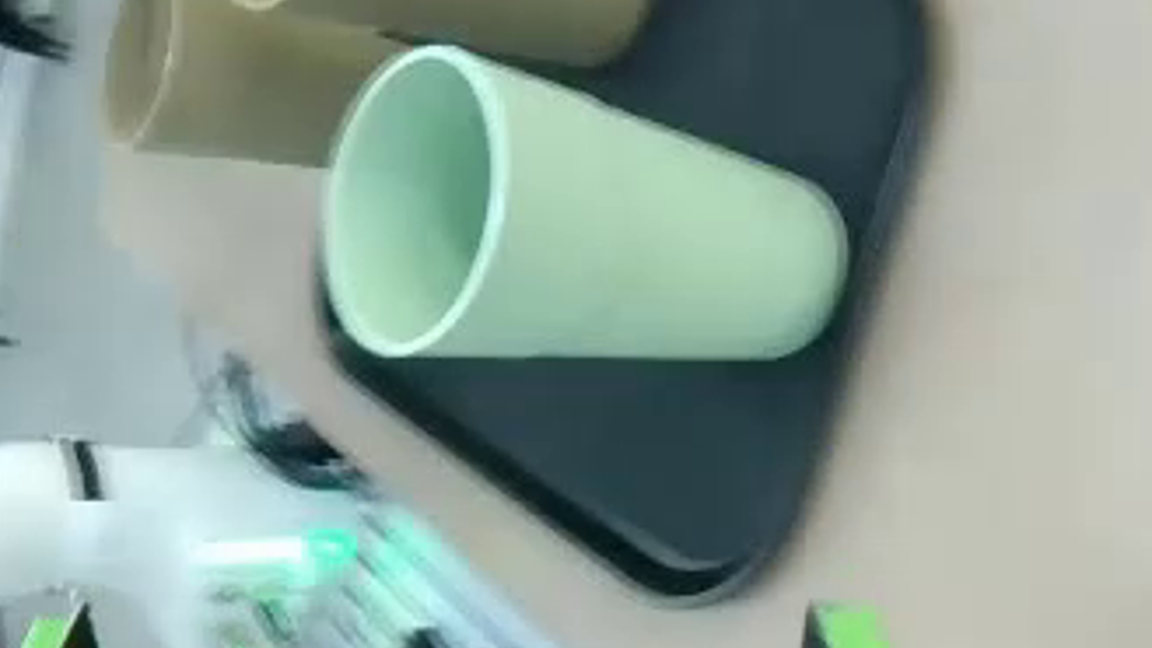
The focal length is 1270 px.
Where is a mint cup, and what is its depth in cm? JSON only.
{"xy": [509, 215], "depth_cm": 31.9}
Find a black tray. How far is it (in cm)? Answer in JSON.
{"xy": [782, 47], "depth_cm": 44.8}
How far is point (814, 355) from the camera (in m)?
0.42
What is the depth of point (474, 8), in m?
0.47
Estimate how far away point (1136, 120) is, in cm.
33.0
